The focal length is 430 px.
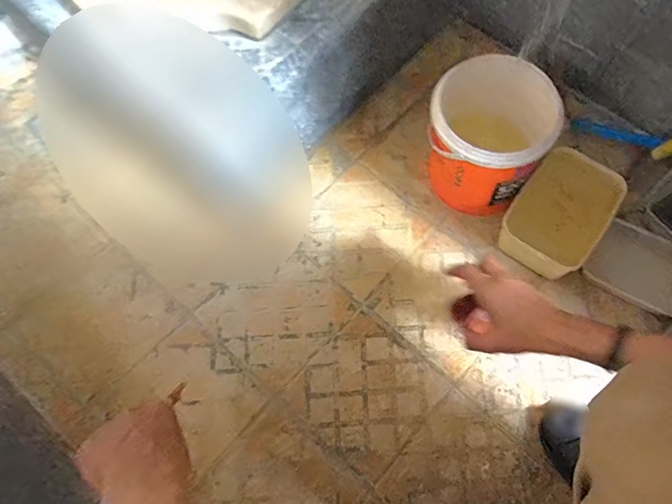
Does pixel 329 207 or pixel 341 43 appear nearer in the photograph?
pixel 341 43

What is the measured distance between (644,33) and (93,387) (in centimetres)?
102.8

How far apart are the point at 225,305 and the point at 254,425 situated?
0.661 ft

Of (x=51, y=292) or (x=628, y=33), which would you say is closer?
(x=628, y=33)

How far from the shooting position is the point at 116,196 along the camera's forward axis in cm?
82.5

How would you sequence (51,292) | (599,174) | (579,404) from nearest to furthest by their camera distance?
(579,404) < (599,174) < (51,292)

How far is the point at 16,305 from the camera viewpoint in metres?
0.770

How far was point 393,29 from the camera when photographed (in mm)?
778

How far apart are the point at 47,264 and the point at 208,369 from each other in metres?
0.341

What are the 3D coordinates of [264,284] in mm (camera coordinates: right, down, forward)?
(-115, 57, 748)

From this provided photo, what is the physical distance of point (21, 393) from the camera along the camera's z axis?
2.304 feet

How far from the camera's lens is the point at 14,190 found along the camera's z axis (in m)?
0.862

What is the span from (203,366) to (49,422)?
221mm

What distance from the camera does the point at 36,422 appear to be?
676mm

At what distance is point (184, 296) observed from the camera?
759 millimetres

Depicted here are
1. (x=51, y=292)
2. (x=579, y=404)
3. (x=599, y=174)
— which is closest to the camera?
(x=579, y=404)

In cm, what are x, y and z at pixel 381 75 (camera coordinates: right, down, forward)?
(9.2, -33.3, 82.8)

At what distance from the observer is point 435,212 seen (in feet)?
2.467

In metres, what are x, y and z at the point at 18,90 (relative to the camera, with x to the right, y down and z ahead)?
(-0.596, -0.303, 0.940)

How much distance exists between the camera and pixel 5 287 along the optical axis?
78.4cm

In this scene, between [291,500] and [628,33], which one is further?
[628,33]

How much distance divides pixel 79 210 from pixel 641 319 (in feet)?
3.186

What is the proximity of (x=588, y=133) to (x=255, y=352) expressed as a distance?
711 mm
